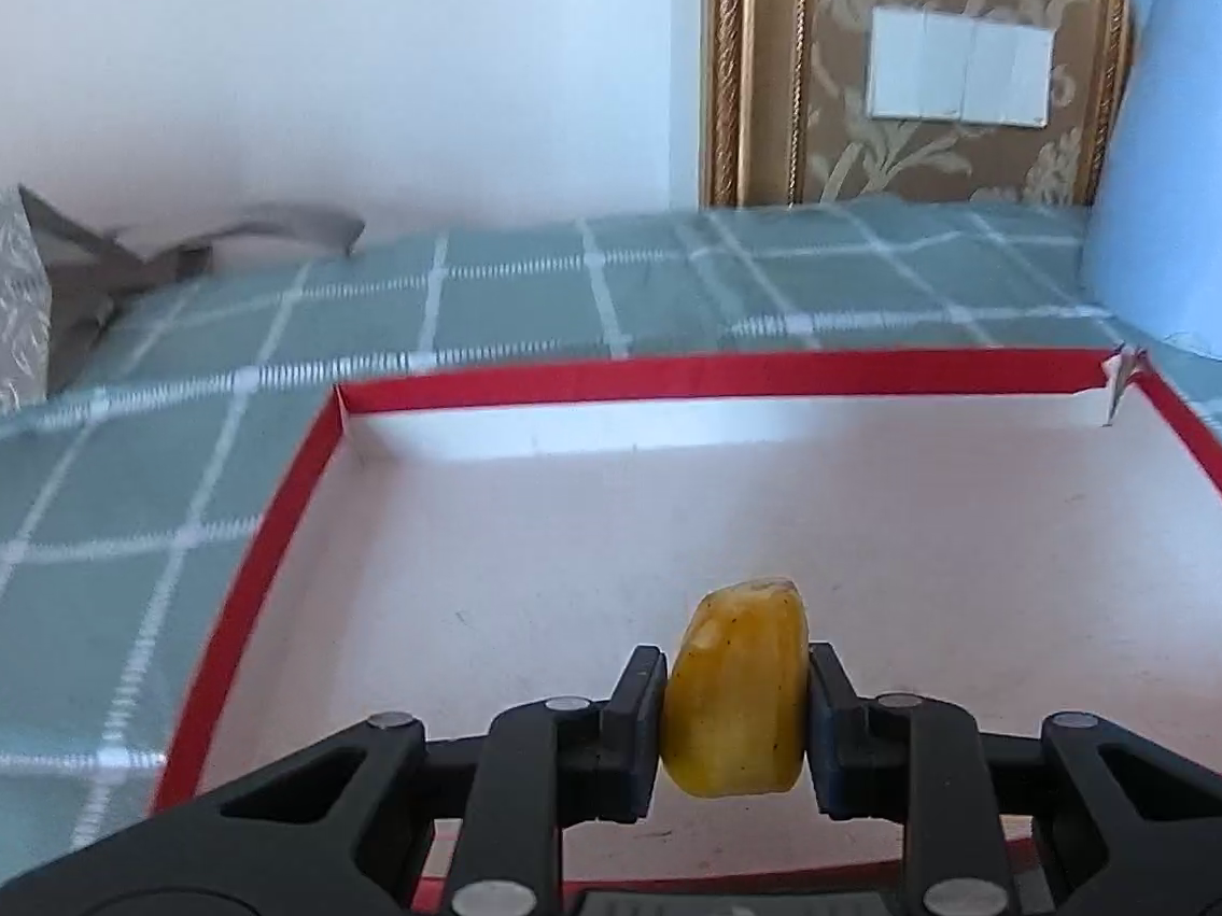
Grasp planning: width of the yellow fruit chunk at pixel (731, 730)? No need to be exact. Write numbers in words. one inch
